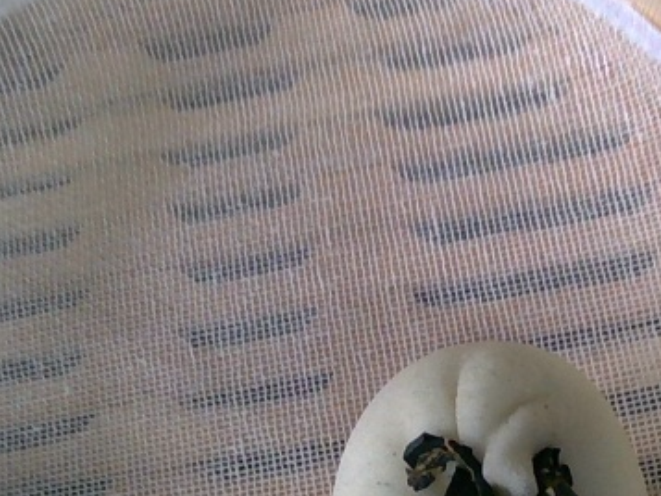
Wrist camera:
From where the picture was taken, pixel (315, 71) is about 17.2cm away.
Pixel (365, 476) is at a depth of 9.5cm.
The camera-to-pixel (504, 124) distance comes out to 16.0cm.
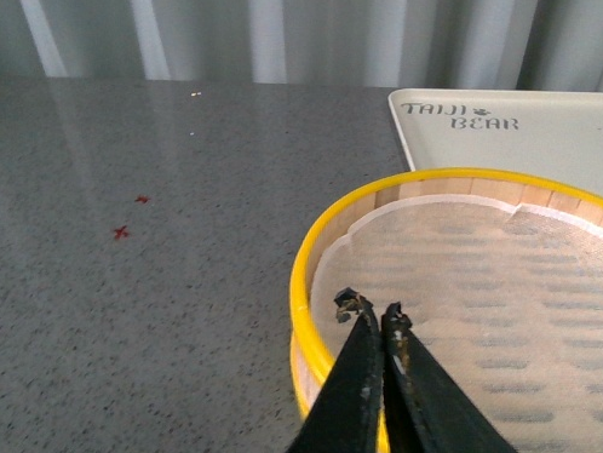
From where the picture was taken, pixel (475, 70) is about 63.6cm away.
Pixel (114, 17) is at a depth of 63.7cm.
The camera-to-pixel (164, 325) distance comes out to 30.0cm.
